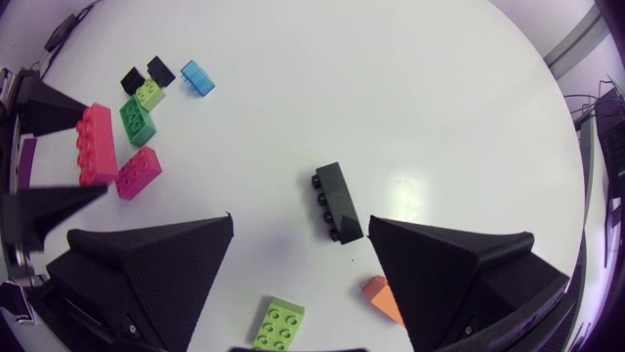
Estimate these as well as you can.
is the camera less than 7 cm away from the black brick near <338, 201>
nope
is the camera less than 27 cm away from point <325, 286>
yep
is the camera less than 45 cm away from point <407, 121>
yep
is the camera less than 10 cm away from point <325, 66>
nope
is the camera less than 4 cm away from point <217, 260>
nope
is the camera less than 59 cm away from point <225, 34>
yep
How far away from the viewer does point <232, 120> sit? I need it in cm. Just the number.
22.0
